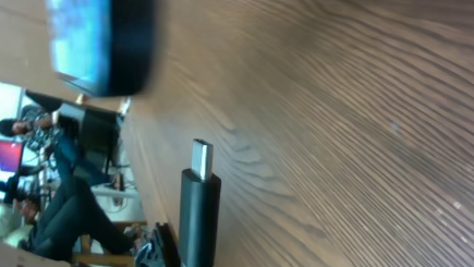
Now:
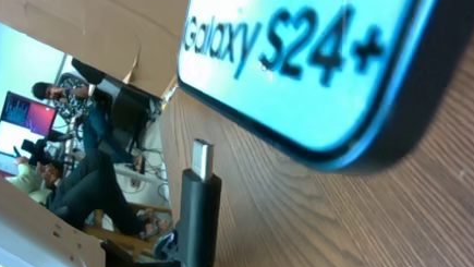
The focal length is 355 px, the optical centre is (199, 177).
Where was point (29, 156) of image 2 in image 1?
[3, 195]
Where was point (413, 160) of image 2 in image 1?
[349, 122]
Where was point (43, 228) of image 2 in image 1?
[4, 263]
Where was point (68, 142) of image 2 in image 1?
[40, 174]
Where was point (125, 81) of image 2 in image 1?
[79, 102]
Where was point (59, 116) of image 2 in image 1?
[27, 149]
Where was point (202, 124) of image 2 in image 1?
[158, 130]
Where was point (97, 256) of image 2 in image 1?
out of view
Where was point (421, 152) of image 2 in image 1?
[354, 113]
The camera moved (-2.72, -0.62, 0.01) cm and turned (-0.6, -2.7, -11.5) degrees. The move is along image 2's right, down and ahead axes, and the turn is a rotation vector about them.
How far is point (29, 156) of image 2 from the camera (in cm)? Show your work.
Same point in image 1: (3, 195)
Lens distortion: small
Corrected for the turn = (3, 195) rotated by (0.6, 2.7, 11.5) degrees = (25, 154)
Shift in x = 25 - 29 = -4 px, too small to triangulate
Estimated depth ≈ 224.4 cm
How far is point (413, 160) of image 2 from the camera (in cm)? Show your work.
Same point in image 1: (349, 122)
Lens distortion: small
Corrected for the turn = (349, 122) rotated by (0.6, 2.7, 11.5) degrees = (378, 150)
Shift in x = 378 - 413 = -35 px
Pixels from centre = 378 - 199 = 179 px
Depth = (focal length * move right - pixels from centre * move ahead) / shift = (355 * (-2.72) - 179 * 0.01) / (-35) = (-965.6 - 1.79) / (-35) = -967.39 / (-35) = 27.6 cm
